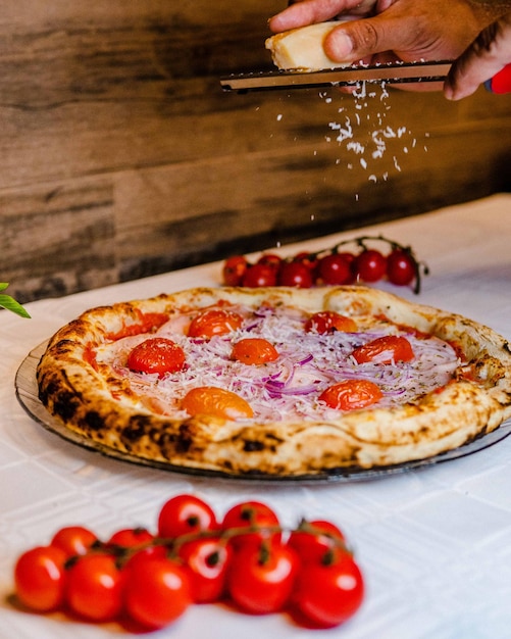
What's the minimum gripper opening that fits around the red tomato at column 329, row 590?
About 1.4 inches.

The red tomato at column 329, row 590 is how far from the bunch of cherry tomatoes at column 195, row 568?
About 2.6 inches.

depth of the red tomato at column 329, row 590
About 24.6 inches.

